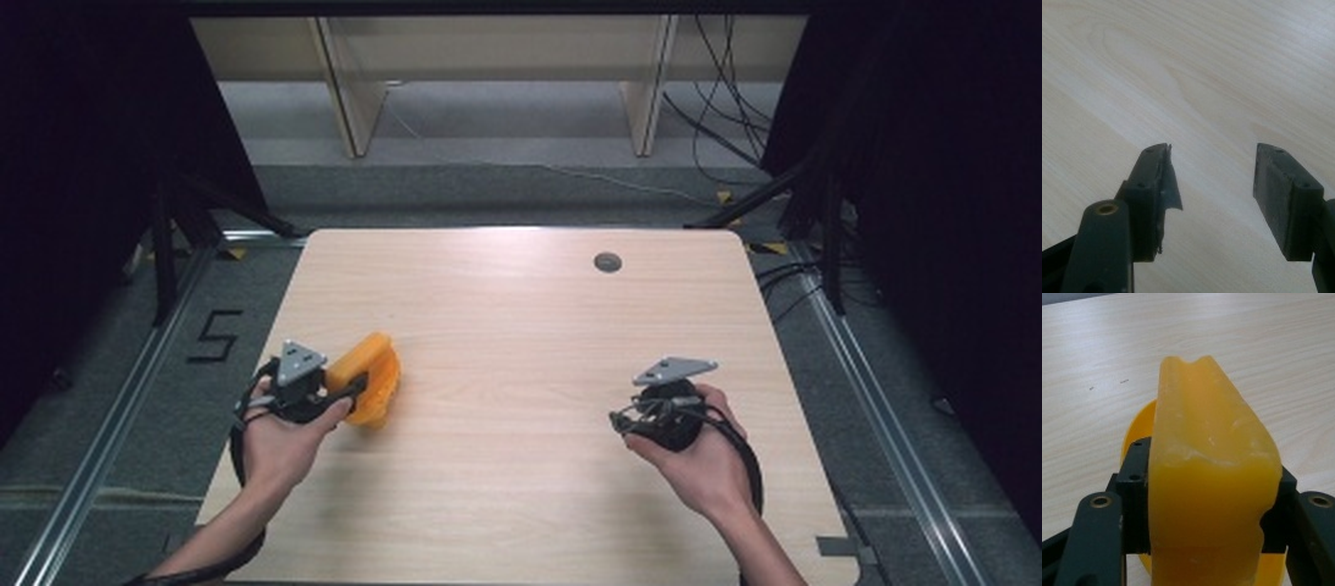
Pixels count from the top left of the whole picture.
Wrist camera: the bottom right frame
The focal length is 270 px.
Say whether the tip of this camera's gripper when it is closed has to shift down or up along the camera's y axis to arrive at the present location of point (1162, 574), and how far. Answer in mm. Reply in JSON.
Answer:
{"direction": "down", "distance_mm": 32}

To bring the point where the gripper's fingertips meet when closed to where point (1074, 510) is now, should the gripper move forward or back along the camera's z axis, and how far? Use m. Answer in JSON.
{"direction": "forward", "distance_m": 0.062}

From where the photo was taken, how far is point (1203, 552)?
0.073 meters

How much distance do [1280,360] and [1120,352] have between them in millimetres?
178

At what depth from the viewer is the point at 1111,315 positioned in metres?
0.342

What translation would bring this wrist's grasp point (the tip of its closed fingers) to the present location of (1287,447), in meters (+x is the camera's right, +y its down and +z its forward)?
(0.079, -0.001, 0.110)

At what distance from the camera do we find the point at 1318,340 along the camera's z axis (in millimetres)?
333

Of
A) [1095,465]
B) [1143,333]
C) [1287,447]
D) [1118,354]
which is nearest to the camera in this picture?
[1095,465]

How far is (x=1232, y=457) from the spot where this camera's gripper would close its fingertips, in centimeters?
4.9

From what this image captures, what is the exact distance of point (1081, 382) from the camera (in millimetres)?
256

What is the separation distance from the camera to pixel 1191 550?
0.238ft

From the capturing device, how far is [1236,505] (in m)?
0.066

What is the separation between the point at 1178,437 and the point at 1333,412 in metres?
0.234

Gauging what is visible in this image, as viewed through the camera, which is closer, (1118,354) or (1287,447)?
(1287,447)

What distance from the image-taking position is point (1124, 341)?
12.04 inches

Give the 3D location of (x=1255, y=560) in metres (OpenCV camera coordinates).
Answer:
(0.019, 0.035, 0.078)

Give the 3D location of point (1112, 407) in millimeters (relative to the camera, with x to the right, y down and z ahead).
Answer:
(-70, -30, 238)

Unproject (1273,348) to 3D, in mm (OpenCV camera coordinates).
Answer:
(98, -106, 315)

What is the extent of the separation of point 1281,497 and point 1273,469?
1.8 cm

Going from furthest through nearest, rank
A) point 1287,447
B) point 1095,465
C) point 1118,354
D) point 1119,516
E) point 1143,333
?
point 1143,333 > point 1118,354 > point 1287,447 > point 1095,465 > point 1119,516

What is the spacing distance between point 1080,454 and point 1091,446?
11 millimetres

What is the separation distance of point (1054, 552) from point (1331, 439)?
23.0 centimetres

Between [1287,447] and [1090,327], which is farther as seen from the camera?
[1090,327]

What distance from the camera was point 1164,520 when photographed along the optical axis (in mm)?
68

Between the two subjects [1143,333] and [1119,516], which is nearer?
[1119,516]

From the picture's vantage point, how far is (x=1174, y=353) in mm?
296

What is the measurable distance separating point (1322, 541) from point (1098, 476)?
165 millimetres
